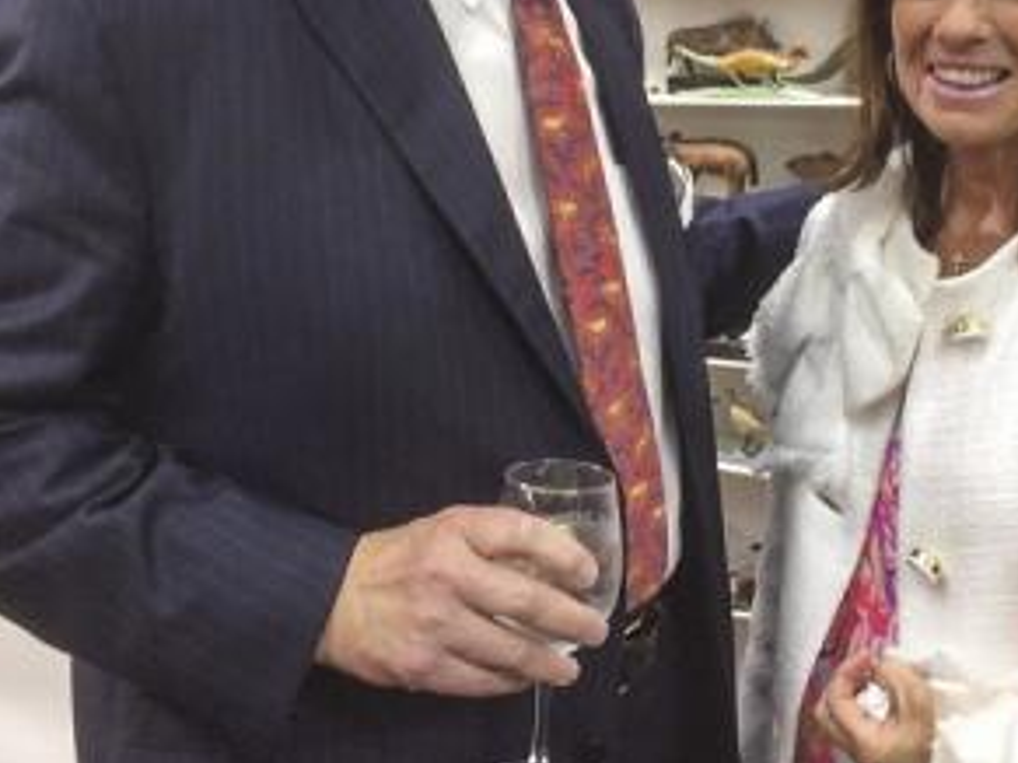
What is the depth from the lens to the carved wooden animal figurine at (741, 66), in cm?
269.1
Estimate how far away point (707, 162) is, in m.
2.688
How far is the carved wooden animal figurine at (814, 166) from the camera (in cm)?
270.5
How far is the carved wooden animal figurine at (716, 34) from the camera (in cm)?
275.0
